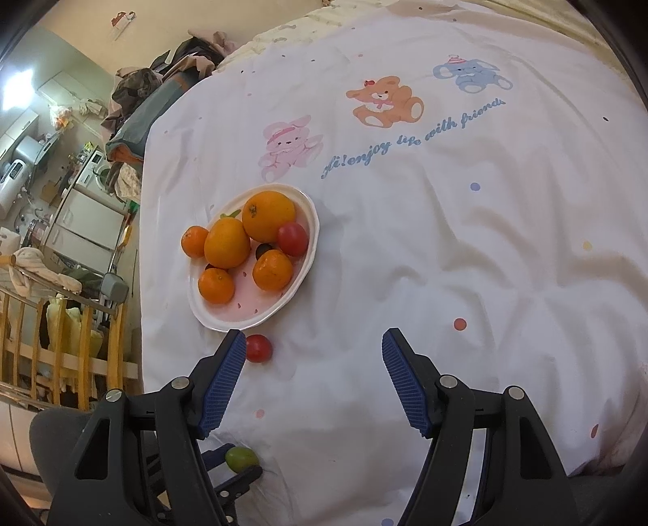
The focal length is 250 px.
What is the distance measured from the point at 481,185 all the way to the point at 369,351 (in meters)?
0.189

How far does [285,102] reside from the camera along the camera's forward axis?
0.407 meters

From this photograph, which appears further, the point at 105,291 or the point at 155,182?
the point at 105,291

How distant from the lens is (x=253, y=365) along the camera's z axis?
0.243m

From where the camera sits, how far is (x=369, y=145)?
0.274 metres

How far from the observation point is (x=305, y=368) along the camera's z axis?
0.217m

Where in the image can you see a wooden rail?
[61,344]

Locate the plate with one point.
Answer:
[243,324]

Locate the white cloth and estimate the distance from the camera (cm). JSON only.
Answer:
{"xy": [446, 243], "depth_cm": 19.7}

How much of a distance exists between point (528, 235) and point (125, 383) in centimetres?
180.1

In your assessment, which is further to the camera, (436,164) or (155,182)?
(155,182)

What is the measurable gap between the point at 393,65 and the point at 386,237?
34.5 centimetres

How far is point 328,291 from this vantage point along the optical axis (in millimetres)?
235

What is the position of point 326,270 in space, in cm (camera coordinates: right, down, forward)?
(1.2, 0.1, 24.4)

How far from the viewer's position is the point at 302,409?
0.196 meters

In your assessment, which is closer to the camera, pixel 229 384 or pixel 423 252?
pixel 229 384

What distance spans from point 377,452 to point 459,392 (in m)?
0.125

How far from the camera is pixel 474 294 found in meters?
0.168

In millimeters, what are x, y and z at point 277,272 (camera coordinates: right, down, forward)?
(-36, 3, 244)

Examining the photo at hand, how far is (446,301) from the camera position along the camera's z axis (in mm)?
179
